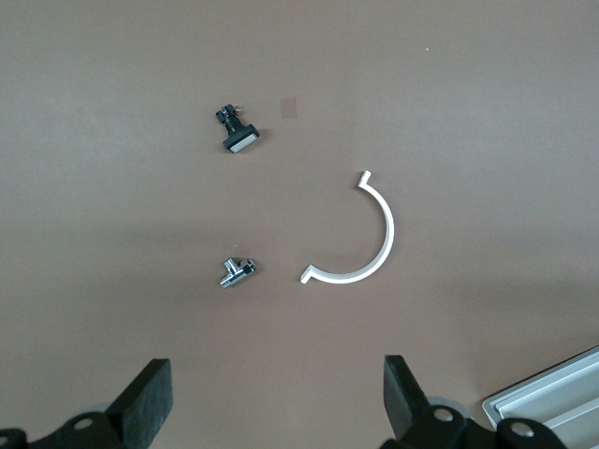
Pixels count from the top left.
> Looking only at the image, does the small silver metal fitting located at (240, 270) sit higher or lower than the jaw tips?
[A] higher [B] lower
[A] higher
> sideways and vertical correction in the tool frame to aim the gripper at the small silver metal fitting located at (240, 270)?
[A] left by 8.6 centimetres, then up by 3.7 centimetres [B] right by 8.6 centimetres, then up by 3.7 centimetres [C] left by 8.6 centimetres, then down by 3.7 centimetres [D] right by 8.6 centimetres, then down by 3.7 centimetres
[C] left by 8.6 centimetres, then down by 3.7 centimetres
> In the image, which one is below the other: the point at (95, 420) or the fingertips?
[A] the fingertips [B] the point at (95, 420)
[B] the point at (95, 420)
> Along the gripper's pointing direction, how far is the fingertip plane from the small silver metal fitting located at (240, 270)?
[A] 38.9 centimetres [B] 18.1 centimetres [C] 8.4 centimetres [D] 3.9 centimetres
[A] 38.9 centimetres
